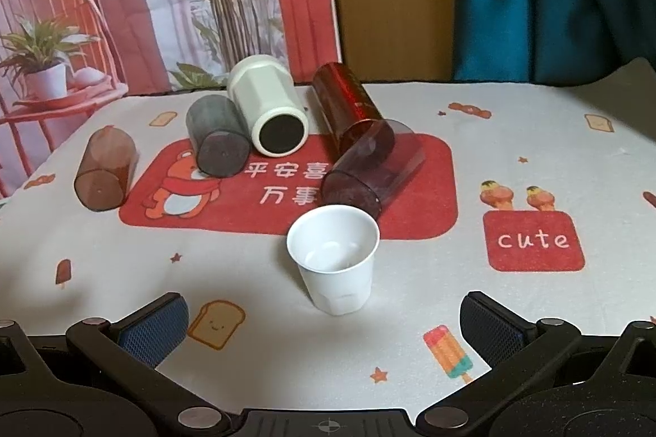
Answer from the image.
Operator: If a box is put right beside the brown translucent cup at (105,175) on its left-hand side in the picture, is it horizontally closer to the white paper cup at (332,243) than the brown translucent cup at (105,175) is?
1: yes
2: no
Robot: 2
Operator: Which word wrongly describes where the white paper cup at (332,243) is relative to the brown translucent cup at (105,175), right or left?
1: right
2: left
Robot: 2
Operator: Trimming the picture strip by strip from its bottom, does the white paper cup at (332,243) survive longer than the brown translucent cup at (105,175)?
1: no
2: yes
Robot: 1
